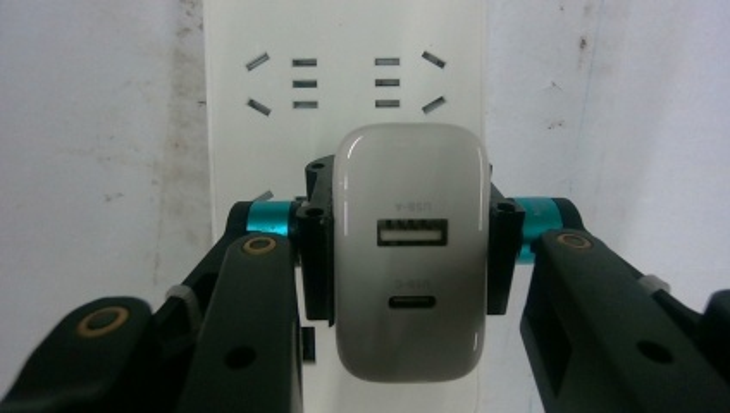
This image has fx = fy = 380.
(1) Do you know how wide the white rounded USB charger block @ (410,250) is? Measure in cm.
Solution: 3.0 cm
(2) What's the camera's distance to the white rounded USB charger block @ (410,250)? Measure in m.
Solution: 0.072 m
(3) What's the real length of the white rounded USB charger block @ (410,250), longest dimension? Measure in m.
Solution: 0.052 m
